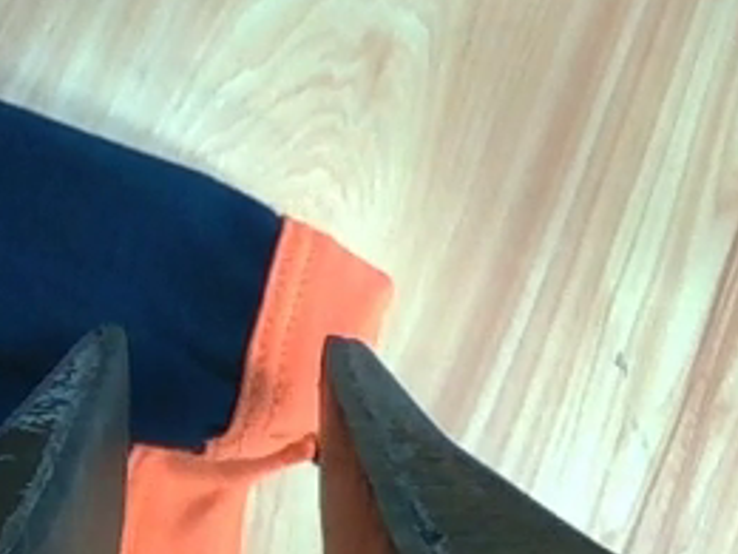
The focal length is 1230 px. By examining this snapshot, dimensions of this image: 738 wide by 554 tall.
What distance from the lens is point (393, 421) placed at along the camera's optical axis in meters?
0.115

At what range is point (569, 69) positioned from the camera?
0.252 m

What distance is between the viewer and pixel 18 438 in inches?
4.15

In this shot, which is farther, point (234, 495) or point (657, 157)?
point (657, 157)

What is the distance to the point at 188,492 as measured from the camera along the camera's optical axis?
194 mm

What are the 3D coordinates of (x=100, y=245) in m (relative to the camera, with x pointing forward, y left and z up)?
(0.180, 0.040, 0.005)

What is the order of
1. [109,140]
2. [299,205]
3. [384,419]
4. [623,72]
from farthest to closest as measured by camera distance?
[623,72], [299,205], [109,140], [384,419]

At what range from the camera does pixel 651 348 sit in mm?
267

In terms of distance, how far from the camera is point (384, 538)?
0.090 meters

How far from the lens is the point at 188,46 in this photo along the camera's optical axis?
0.201 meters

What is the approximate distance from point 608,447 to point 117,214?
12.4 centimetres

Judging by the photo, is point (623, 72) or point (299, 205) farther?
point (623, 72)

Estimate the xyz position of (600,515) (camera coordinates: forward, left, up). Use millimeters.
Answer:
(258, -46, -48)

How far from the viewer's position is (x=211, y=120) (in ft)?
0.667

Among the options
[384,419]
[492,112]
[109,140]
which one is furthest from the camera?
[492,112]

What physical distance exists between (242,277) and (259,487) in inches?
1.58

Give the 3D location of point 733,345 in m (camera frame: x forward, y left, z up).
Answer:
(0.282, -0.079, -0.015)

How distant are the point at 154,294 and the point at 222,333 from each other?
1.3 cm

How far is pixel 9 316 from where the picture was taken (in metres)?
0.174

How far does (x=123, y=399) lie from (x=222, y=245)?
0.188 ft

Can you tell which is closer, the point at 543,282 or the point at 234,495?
the point at 234,495

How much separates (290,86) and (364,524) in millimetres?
126

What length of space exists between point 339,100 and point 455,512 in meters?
0.134
